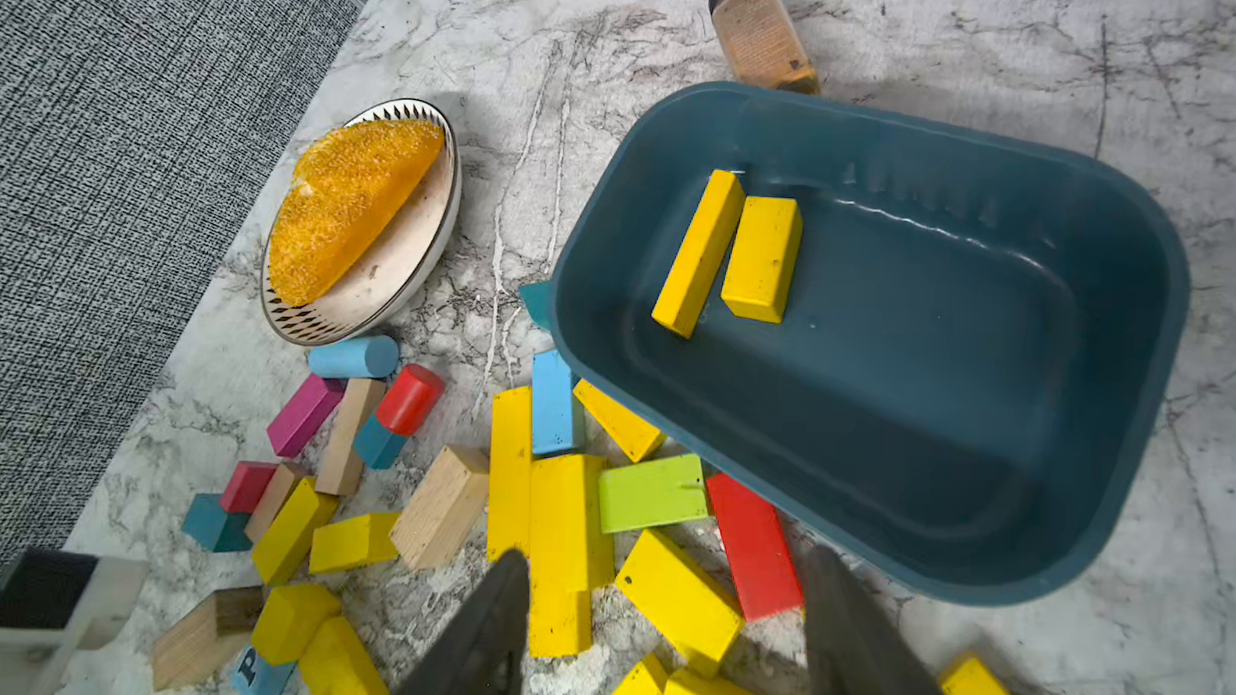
If an object at the centre and the dark teal tray at (936, 415) were listed from right to left, would the dark teal tray at (936, 415) be listed before or after the centre object? before
Hit the dark teal tray at (936, 415) sideways toward the nearest side edge of the frame. Which way is that, right or left? right
